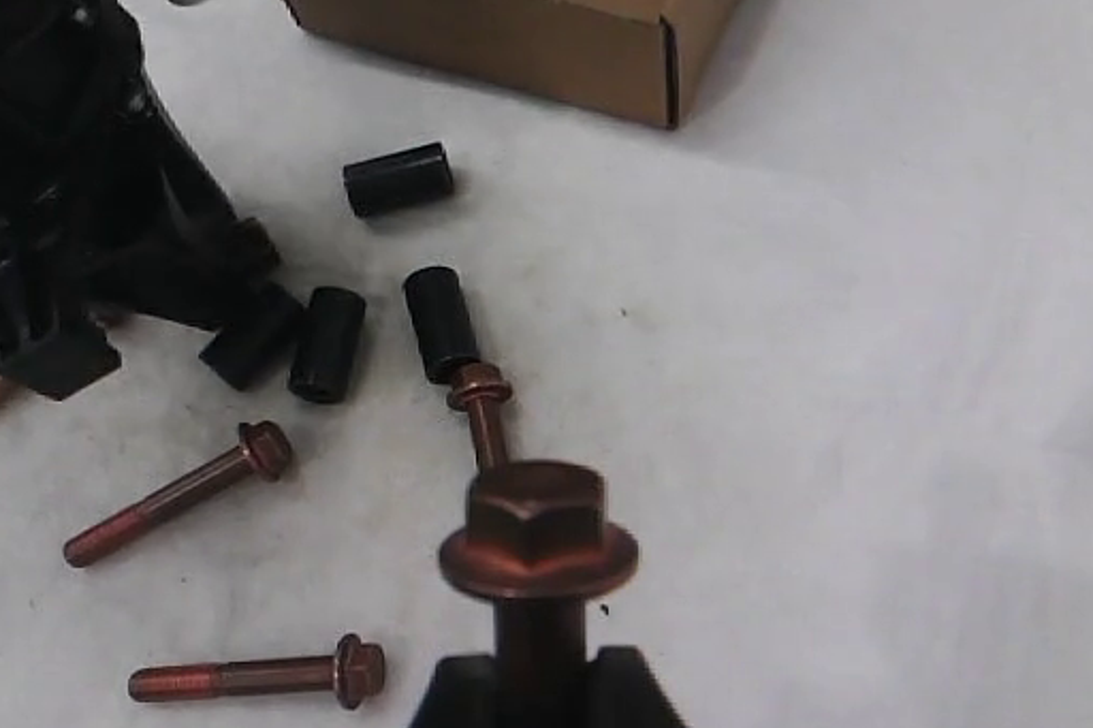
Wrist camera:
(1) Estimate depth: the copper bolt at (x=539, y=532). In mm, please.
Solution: Roughly 95 mm
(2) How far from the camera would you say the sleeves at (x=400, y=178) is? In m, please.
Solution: Roughly 0.31 m
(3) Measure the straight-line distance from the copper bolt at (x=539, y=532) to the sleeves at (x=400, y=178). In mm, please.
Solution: Roughly 238 mm
